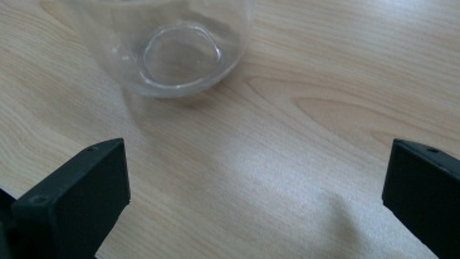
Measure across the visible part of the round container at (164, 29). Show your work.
Real size ≈ 9.9 cm
Edges: (83, 40), (246, 40)
Size in the image = 246 − 83 = 163 px
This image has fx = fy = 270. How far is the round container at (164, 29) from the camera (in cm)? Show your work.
Depth = focal length × real size ÷ size in the image = 270 × 9.9 ÷ 163 = 16.4 cm
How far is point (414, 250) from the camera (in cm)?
11.1
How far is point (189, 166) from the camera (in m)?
0.129
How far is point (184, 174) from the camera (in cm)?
12.8
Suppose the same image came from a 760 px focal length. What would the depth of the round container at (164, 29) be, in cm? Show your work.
Depth = focal length × real size ÷ size in the image = 760 × 9.9 ÷ 163 = 46.2 cm
